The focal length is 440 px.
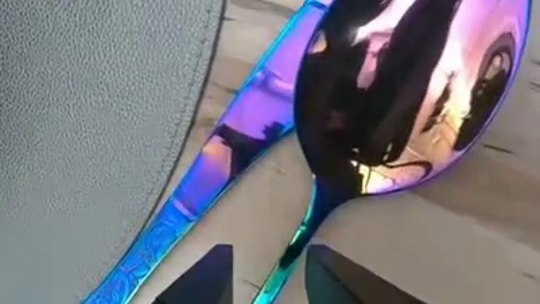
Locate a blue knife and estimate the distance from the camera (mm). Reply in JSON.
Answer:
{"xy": [195, 213], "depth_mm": 131}

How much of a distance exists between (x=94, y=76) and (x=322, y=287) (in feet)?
0.315

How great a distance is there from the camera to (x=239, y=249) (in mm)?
130

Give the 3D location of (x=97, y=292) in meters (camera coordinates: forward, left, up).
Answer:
(0.146, 0.062, -0.050)

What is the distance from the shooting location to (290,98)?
0.384 ft

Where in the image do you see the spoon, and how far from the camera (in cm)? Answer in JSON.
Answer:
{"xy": [407, 69], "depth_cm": 9.9}

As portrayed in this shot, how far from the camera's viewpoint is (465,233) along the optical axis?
0.370ft

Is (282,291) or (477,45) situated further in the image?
(282,291)

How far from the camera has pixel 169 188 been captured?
134mm

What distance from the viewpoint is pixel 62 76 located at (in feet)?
0.455

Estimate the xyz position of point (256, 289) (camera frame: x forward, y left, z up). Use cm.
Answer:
(13.0, 0.4, -4.2)

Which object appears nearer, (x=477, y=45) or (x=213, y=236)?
(x=477, y=45)

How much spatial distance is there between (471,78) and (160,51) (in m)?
0.082

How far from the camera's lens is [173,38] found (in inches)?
4.99

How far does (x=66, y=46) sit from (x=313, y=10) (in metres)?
0.080

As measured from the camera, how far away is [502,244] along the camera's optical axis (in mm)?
111

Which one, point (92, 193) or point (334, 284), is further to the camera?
point (92, 193)

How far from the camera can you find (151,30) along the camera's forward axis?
0.421 ft

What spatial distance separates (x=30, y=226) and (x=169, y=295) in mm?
107
